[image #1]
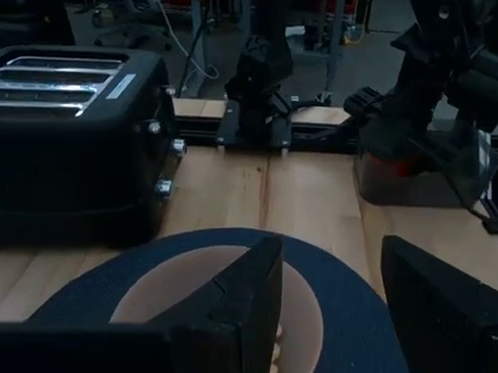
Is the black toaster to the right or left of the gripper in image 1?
Left

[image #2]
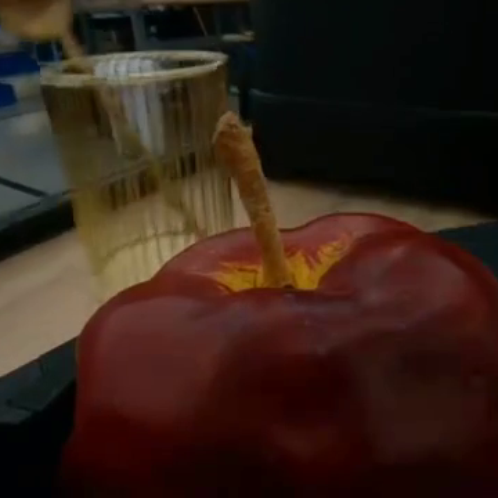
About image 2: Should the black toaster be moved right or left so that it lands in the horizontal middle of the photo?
Left

